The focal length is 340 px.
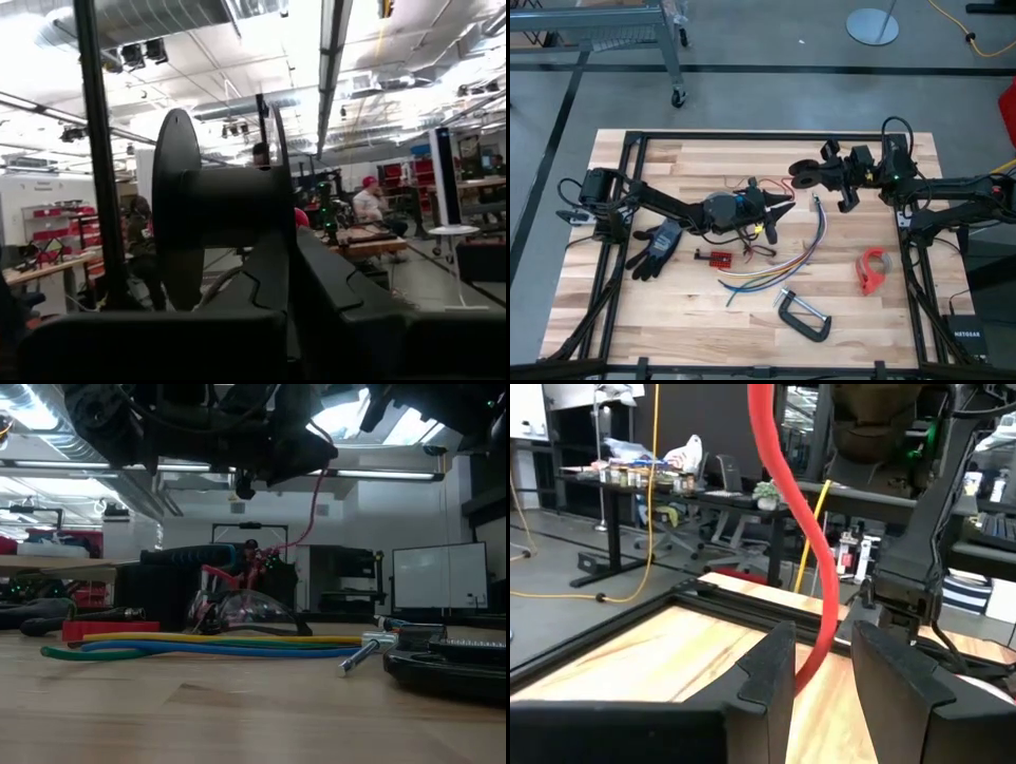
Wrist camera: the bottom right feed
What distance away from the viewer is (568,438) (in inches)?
156.59

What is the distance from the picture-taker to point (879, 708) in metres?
0.077

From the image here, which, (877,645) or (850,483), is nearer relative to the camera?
(877,645)

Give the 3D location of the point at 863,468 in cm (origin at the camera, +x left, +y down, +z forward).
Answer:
(-7.9, -8.2, 26.2)

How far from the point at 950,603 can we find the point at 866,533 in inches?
38.62

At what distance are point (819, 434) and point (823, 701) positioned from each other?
0.761 meters

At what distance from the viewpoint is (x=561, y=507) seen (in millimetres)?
4458

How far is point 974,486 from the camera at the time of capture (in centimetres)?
283.8

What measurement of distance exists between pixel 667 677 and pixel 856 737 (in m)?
0.226

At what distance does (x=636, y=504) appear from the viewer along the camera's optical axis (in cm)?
351.8

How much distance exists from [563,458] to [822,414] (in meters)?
4.111

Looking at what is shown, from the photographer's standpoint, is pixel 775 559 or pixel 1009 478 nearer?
pixel 775 559

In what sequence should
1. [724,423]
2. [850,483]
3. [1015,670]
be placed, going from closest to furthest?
[850,483] → [1015,670] → [724,423]

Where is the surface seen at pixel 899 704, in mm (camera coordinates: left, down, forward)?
(-27, 26, 66)

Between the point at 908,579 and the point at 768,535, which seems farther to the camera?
the point at 768,535

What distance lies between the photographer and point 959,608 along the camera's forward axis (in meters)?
2.782

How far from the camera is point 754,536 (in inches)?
115.93

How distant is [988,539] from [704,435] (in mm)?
3149

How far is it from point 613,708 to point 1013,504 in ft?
12.221

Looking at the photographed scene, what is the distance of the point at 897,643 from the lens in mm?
83

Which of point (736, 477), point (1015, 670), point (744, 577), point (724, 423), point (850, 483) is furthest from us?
point (724, 423)

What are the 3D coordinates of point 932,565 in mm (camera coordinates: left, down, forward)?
(-211, -11, 412)

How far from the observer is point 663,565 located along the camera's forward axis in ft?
10.650
